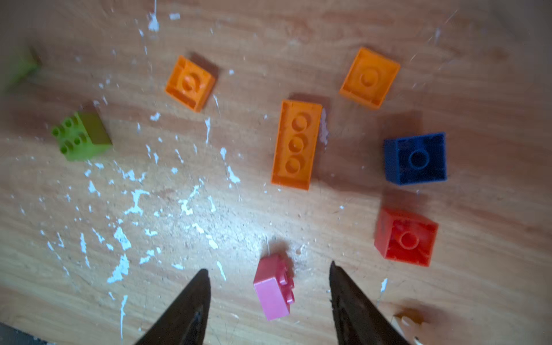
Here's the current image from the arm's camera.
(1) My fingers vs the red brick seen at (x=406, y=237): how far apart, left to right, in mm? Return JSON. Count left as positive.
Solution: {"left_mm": -104}
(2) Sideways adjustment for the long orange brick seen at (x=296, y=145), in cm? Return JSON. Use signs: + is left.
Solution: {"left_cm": -2.0}
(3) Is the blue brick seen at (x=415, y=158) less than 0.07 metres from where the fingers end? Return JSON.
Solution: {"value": false}
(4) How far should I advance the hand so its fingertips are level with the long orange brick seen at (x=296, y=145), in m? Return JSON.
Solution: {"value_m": 0.088}
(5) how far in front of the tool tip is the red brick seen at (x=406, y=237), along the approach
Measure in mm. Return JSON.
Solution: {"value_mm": 49}
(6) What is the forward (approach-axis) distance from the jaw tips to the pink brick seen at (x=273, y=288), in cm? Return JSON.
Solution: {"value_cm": 3.4}
